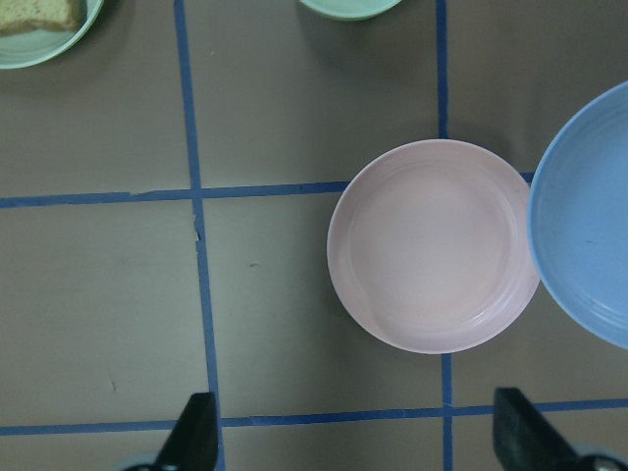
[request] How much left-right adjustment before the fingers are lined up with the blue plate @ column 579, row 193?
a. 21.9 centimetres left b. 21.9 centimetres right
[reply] b
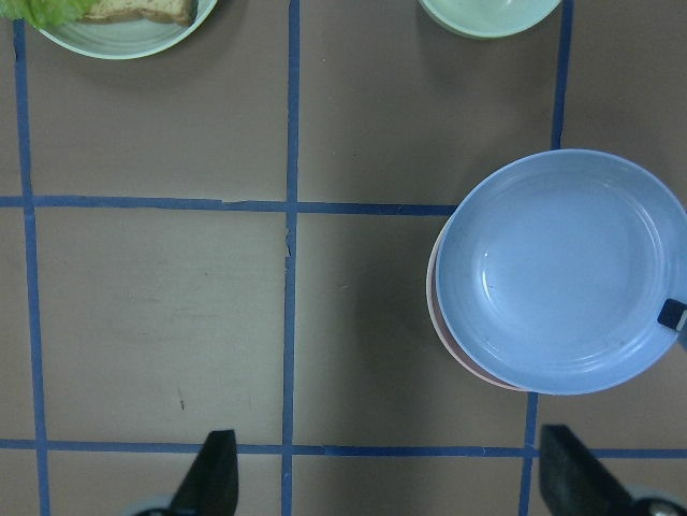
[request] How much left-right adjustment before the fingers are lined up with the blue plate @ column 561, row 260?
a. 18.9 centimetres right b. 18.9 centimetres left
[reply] a
